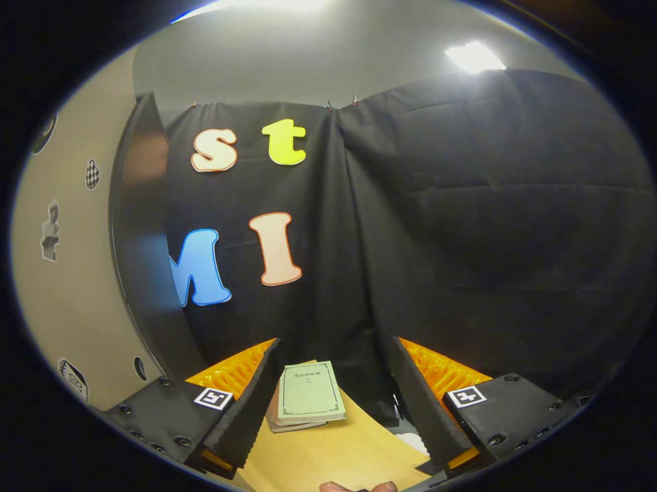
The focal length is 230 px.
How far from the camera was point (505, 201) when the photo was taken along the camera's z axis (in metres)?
0.480

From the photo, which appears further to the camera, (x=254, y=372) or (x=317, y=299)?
(x=317, y=299)

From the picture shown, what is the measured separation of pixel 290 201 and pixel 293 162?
221 millimetres

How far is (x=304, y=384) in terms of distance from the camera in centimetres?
50.1

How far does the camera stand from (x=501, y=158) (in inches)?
18.33

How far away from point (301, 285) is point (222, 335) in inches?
16.01

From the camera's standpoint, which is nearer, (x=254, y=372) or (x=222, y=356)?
(x=254, y=372)

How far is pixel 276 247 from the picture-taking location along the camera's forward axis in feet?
2.791

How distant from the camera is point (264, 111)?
884mm

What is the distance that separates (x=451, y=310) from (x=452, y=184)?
0.481m

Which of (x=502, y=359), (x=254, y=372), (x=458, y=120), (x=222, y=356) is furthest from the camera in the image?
(x=222, y=356)

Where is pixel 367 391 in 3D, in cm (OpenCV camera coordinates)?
(18.3, 80.5, 83.3)

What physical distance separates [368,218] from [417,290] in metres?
0.371

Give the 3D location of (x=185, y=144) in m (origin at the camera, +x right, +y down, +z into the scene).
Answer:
(-0.601, -0.487, 0.679)

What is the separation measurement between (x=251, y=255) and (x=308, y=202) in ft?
1.151

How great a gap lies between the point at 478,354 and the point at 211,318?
98.0cm

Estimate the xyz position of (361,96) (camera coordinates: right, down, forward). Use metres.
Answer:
(0.178, -0.980, 0.971)

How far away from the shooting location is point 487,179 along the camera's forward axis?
1.696 ft

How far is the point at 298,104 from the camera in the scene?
3.183 feet

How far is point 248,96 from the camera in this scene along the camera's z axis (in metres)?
0.850

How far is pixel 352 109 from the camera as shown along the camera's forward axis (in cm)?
93.5

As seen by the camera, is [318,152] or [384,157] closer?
[384,157]

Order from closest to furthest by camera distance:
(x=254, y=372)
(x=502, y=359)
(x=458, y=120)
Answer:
1. (x=254, y=372)
2. (x=502, y=359)
3. (x=458, y=120)
